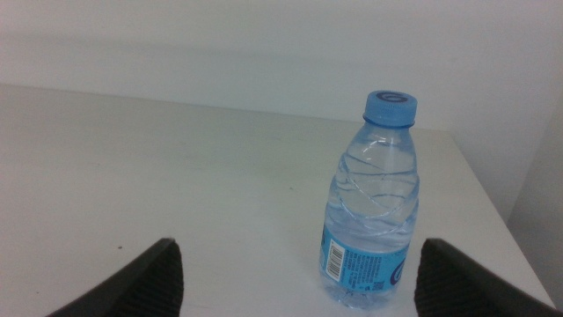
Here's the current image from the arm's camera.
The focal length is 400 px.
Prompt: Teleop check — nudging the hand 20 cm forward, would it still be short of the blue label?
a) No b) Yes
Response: a

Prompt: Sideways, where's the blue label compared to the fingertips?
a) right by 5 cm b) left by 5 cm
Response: a

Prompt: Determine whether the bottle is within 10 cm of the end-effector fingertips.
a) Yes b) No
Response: b

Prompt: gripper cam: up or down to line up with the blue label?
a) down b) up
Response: a

